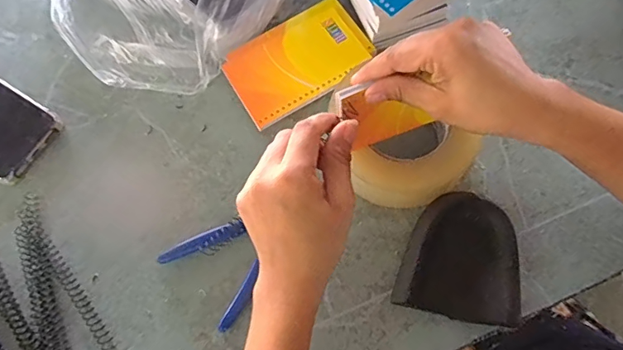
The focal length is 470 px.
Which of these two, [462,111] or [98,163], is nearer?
[462,111]

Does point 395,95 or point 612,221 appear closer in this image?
point 395,95

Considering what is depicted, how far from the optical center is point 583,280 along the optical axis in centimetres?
39.5

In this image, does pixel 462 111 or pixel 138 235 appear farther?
pixel 138 235

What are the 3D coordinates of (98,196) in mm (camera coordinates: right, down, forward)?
(-202, 21, 452)

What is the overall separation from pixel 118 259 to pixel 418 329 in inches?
10.79

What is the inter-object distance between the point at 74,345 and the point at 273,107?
0.271 m

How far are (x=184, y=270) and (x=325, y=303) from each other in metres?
0.130

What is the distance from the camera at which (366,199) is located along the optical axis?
43.2 centimetres

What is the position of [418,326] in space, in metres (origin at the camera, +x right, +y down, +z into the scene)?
(0.091, 0.128, 0.395)

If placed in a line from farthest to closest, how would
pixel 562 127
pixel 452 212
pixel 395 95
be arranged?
pixel 452 212
pixel 395 95
pixel 562 127

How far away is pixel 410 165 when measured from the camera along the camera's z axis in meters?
0.385

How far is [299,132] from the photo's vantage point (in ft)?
0.977

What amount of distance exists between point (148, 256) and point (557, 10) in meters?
0.475

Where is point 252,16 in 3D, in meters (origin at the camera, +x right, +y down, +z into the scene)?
(-0.058, -0.158, 0.473)

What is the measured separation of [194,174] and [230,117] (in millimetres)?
66

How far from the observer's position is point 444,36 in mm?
279

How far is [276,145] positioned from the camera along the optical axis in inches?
12.28

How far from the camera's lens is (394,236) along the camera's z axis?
16.58 inches

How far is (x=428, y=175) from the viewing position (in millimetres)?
385

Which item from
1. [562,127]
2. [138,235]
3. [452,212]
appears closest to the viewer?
[562,127]

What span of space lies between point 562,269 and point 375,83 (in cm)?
24.0

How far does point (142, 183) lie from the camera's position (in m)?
0.453
